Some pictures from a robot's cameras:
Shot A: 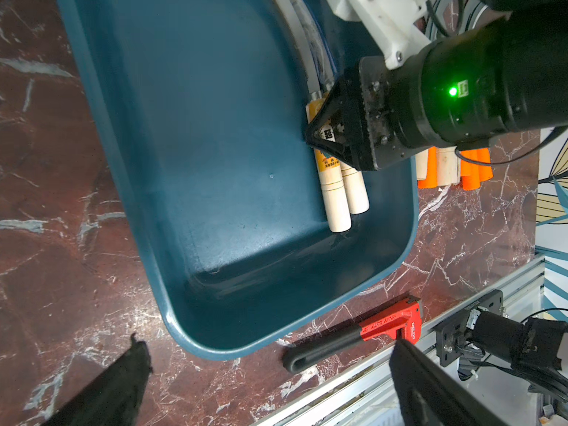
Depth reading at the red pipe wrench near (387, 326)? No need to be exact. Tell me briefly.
About 341 mm.
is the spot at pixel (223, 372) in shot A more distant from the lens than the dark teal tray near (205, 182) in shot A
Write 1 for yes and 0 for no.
1
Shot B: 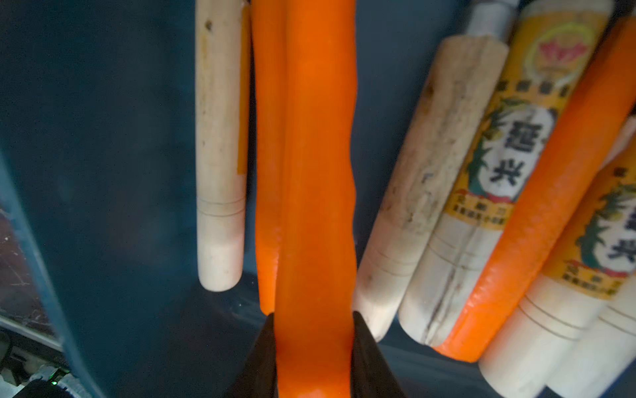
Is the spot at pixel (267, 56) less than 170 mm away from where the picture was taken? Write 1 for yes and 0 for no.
1
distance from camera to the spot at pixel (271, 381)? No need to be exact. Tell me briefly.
About 74 mm.
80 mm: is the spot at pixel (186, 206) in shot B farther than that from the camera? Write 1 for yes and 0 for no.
1
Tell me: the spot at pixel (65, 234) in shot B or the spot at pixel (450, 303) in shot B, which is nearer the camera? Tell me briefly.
The spot at pixel (65, 234) in shot B.
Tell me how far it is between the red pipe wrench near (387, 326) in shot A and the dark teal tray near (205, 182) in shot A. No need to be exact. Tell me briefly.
About 297 mm apart.
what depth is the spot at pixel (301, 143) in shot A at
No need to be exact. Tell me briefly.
Roughly 258 mm from the viewpoint.
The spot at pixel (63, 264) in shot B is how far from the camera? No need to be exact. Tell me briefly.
72 mm or so.
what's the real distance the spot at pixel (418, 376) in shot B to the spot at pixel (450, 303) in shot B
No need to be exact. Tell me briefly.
Approximately 72 mm.
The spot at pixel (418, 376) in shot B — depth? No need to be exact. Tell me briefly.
That's 133 mm.
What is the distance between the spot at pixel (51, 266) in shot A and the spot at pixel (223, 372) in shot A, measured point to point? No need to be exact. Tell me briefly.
Looks like 176 mm.
